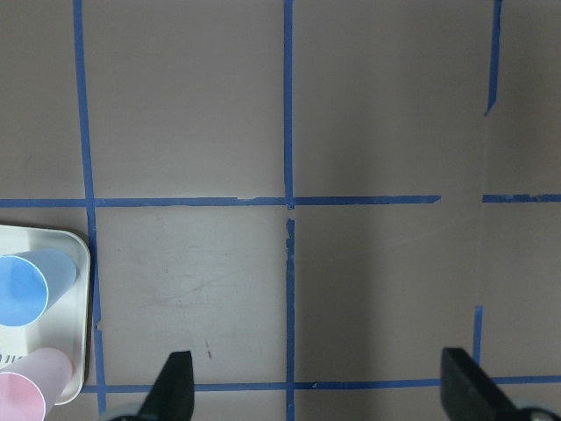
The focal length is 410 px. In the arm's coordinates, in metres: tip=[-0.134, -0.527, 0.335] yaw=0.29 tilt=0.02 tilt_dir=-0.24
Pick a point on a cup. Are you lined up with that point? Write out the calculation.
Cup: at (31, 298)
Going straight down, the gripper lands at: (287, 226)
Offset right in the image ~ -0.297 m
Offset up in the image ~ -0.076 m
Image right, in the arm's axes = (cos(yaw), sin(yaw)) = (cos(0.29), sin(0.29)) = (0.958, 0.286)
Image up, in the arm's axes = (-sin(yaw), cos(yaw)) = (-0.286, 0.958)
Move = offset right * image right + offset up * image up = -0.297 * (0.958, 0.286) + (-0.076) * (-0.286, 0.958) = (-0.263, -0.158) m
Goal = tip + move = (-0.134, -0.527) + (-0.263, -0.158) = (-0.397, -0.685) m
Length of the move = sqrt((-0.263)**2 + (-0.158)**2) = 0.307 m
Lined up (within 0.02 m)? 0.307 >= 0.02, so no
